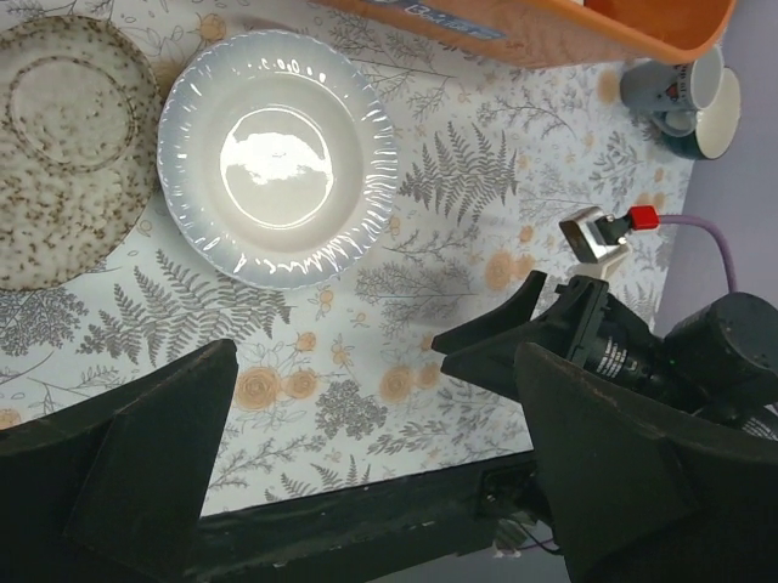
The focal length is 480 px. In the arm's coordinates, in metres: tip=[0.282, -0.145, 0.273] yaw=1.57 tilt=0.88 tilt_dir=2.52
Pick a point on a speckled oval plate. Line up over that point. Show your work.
Speckled oval plate: pixel (82, 100)
Where the gripper would land: (184, 263)
Gap right in the image ~ -0.055 m
Gap up in the image ~ 0.108 m
Image right, in the arm's axes = (cos(yaw), sin(yaw)) = (cos(1.57), sin(1.57)) = (0.001, 1.000)
Image up, in the arm's axes = (-sin(yaw), cos(yaw)) = (-1.000, 0.001)
Move = gap right * image right + gap up * image up = -0.055 * (0.001, 1.000) + 0.108 * (-1.000, 0.001) = (-0.108, -0.055) m
New position = tip + move = (0.282, -0.145) + (-0.108, -0.055) = (0.174, -0.200) m
Length of the move = sqrt((-0.108)**2 + (-0.055)**2) = 0.121 m
Lined up already (within 0.02 m)? 0.121 >= 0.02, so no
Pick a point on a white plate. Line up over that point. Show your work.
White plate: pixel (276, 152)
Where the gripper would land: (184, 263)
Gap right in the image ~ 0.069 m
Gap up in the image ~ 0.082 m
Image right, in the arm's axes = (cos(yaw), sin(yaw)) = (cos(1.57), sin(1.57)) = (0.001, 1.000)
Image up, in the arm's axes = (-sin(yaw), cos(yaw)) = (-1.000, 0.001)
Move = gap right * image right + gap up * image up = 0.069 * (0.001, 1.000) + 0.082 * (-1.000, 0.001) = (-0.082, 0.069) m
New position = tip + move = (0.282, -0.145) + (-0.082, 0.069) = (0.200, -0.076) m
Length of the move = sqrt((-0.082)**2 + 0.069**2) = 0.107 m
Lined up already (within 0.02 m)? 0.107 >= 0.02, so no
